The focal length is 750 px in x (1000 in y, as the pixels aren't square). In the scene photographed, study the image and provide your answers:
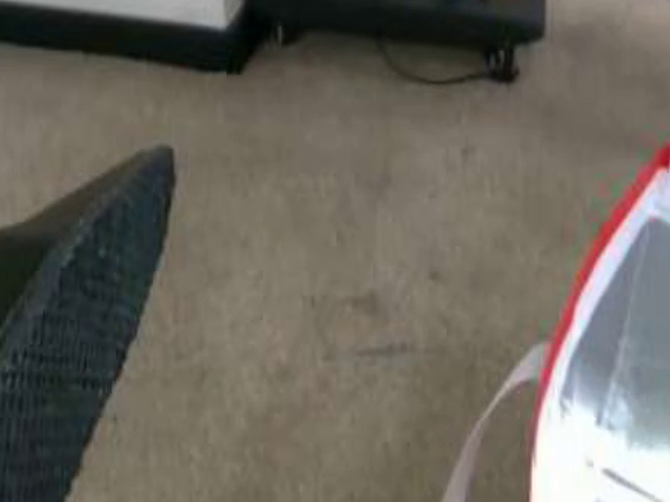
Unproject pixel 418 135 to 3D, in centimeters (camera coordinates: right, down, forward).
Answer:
(10.1, -10.5, 89.3)

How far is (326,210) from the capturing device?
80.1 cm

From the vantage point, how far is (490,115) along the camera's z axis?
3.029 feet

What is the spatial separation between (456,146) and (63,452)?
0.81 meters

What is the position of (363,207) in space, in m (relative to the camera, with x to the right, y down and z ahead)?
(0.031, -0.036, 0.804)

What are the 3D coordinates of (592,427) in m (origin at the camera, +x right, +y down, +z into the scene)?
(0.137, 0.070, 0.392)

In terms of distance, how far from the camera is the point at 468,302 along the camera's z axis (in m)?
0.70

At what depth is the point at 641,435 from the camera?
0.38 m

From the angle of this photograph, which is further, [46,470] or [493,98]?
[493,98]

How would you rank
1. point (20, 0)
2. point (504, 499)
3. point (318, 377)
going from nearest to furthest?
1. point (504, 499)
2. point (318, 377)
3. point (20, 0)

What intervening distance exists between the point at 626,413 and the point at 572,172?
49.8 cm

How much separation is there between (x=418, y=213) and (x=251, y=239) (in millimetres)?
176

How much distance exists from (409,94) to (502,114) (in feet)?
0.41

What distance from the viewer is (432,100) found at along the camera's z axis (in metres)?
0.95

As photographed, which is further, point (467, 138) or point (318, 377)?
point (467, 138)

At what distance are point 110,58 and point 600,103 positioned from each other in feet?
2.17

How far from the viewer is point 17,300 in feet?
0.27

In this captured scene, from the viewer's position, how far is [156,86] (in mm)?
978

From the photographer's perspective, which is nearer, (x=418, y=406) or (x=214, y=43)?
(x=418, y=406)

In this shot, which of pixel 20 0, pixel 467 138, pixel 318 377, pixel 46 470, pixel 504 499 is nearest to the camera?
pixel 46 470

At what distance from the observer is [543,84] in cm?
96.9

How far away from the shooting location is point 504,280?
72.0cm

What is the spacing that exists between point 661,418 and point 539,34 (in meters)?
0.63
